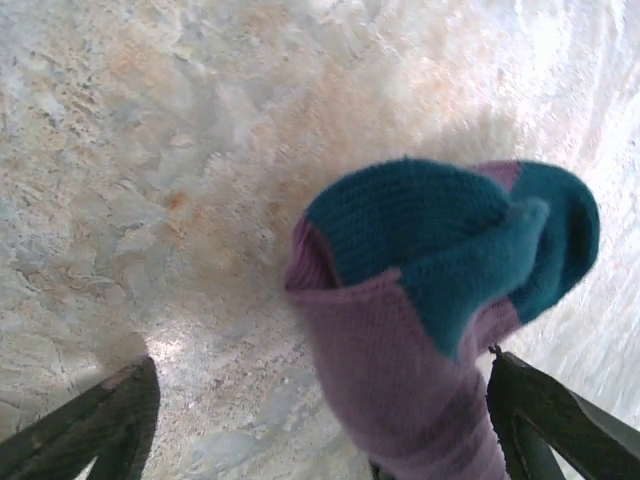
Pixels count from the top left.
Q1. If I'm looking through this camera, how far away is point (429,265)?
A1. Estimated at 9.1 centimeters.

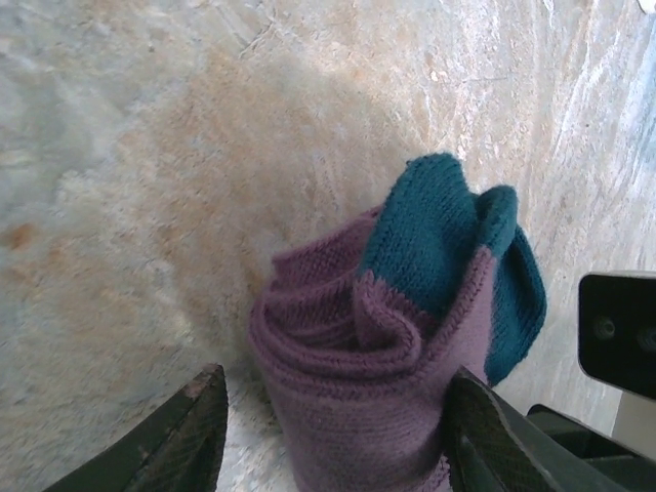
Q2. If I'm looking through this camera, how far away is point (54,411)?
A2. Estimated at 7.9 centimeters.

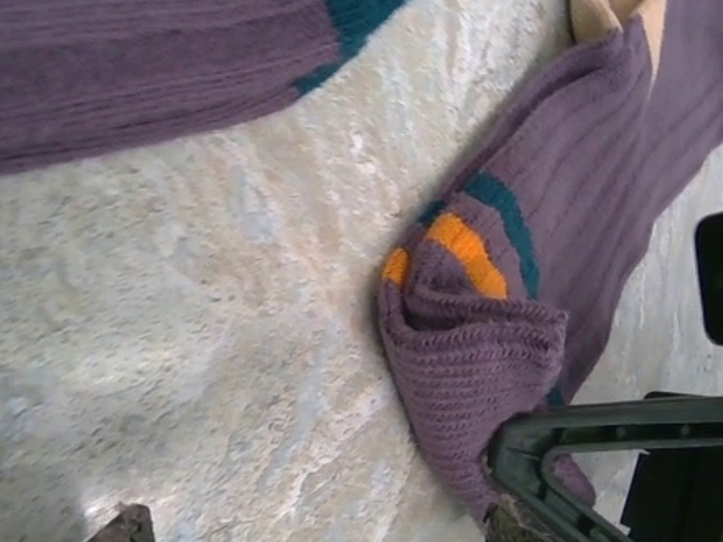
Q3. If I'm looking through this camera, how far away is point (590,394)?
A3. Estimated at 25.1 centimeters.

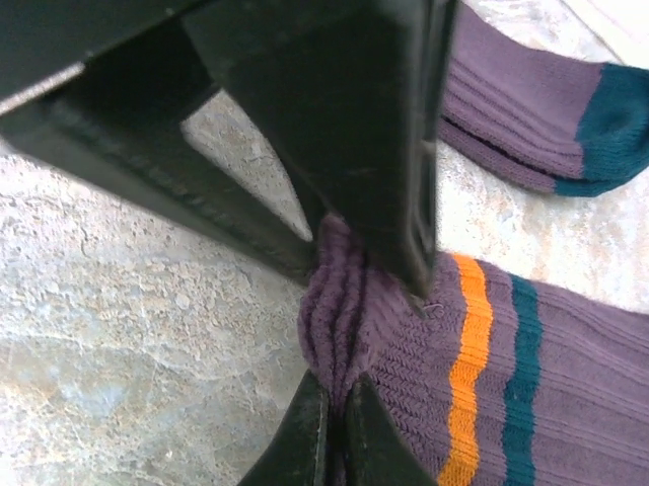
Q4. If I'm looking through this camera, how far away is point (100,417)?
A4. Estimated at 9.5 centimeters.

